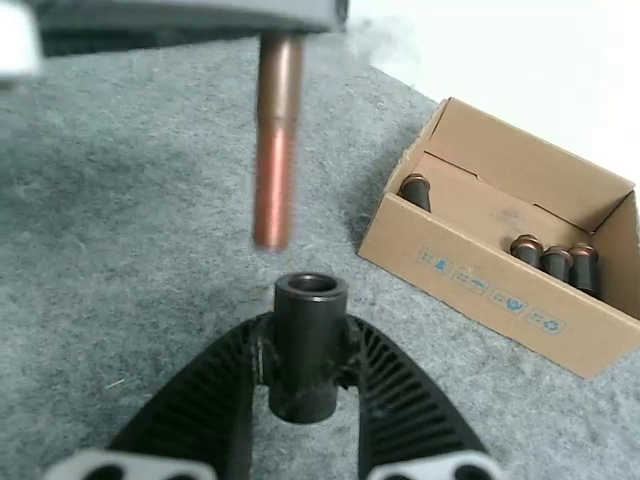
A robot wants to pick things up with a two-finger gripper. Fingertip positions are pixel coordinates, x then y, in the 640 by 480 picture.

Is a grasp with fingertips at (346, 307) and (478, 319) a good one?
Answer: No

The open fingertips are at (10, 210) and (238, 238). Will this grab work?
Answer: No

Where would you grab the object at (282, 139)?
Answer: [[199, 182], [324, 196]]

